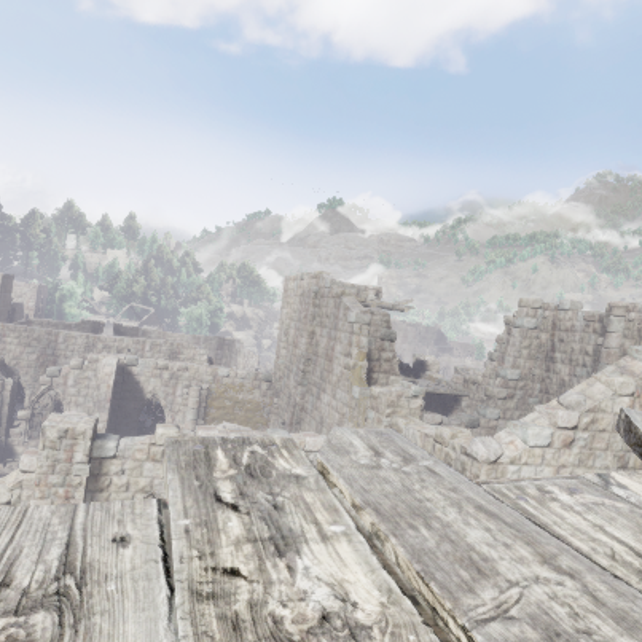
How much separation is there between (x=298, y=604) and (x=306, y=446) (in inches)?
597

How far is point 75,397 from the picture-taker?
88.0 feet

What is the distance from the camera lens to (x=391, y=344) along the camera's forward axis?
70.7ft

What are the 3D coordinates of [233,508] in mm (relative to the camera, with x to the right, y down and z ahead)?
(-289, 615, 1643)

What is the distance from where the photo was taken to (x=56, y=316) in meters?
70.9

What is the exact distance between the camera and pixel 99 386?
24.8 meters

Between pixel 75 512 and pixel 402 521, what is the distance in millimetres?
1026

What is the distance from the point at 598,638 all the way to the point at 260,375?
29.3m

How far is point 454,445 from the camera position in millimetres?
13241

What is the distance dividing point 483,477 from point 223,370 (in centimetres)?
1949

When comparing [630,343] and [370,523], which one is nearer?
[370,523]

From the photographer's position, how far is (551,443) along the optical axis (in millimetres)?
12802

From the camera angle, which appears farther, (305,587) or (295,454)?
(295,454)

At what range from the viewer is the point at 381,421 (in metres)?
16.6

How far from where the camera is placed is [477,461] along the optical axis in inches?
485

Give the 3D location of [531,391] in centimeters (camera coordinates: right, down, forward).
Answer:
(955, 325, 2377)

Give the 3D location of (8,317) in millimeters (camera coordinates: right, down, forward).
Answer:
(-28805, -204, 45590)

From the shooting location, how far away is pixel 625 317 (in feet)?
64.8

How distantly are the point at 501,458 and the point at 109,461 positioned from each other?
10.5m

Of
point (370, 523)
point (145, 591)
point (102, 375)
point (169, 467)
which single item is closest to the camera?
point (145, 591)

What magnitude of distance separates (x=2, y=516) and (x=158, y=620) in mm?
678

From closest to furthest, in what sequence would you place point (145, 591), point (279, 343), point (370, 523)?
1. point (145, 591)
2. point (370, 523)
3. point (279, 343)

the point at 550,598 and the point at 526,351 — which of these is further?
the point at 526,351
